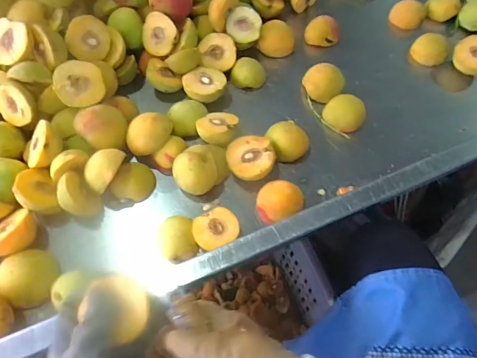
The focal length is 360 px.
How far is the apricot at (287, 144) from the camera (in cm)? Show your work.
Edge pixels: (279, 121), (298, 159)
True size ≈ 6.0 cm
Size in pixels = √((298 − 279)² + (159 − 121)²) = 42 px
Depth = focal length × true size / size in pixels = 360 × 6.0 / 42 = 51.4 cm
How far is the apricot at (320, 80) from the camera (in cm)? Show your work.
Edge pixels: (307, 94), (340, 70)
True size ≈ 6.5 cm
Size in pixels = √((340 − 307)² + (94 − 70)²) = 41 px
Depth = focal length × true size / size in pixels = 360 × 6.5 / 41 = 57.1 cm
